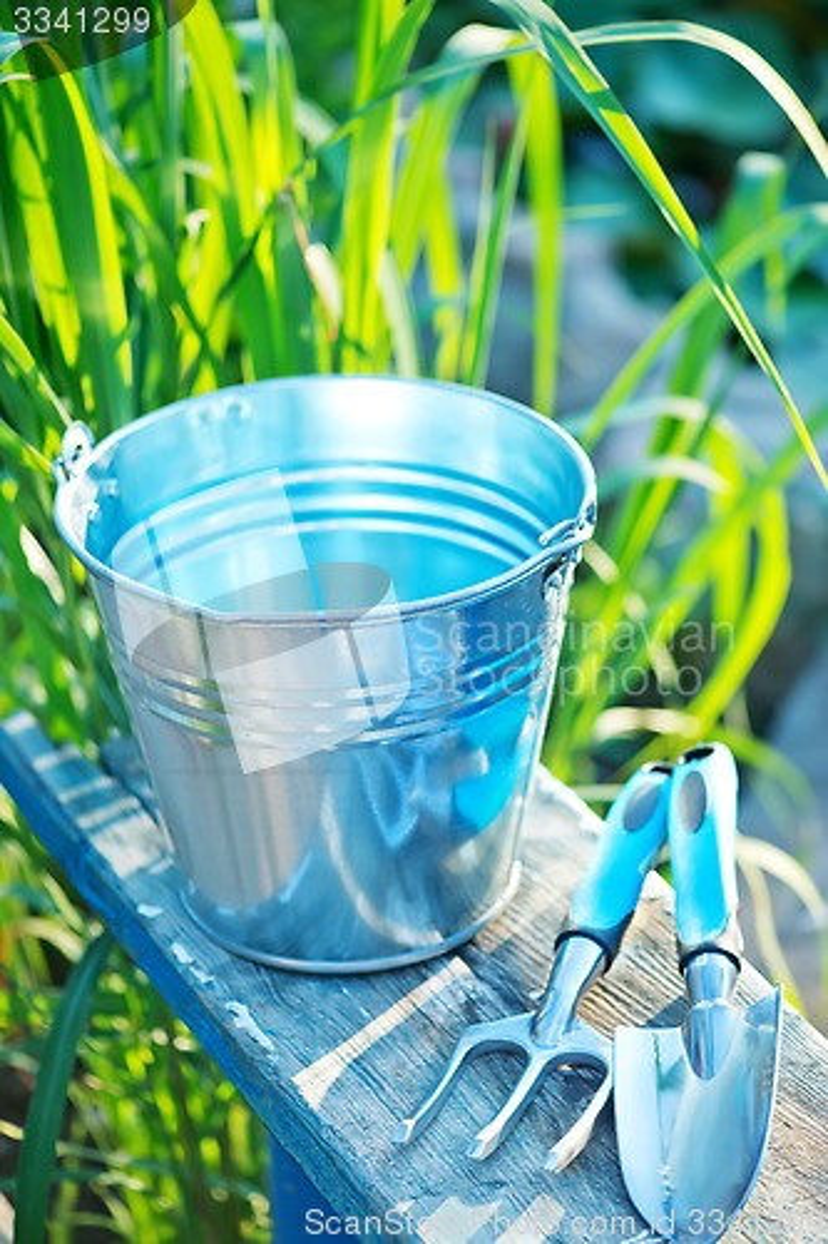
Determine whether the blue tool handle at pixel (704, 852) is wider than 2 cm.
yes

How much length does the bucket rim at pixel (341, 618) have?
Physically, the bucket rim at pixel (341, 618) is about 24.9 cm in length.

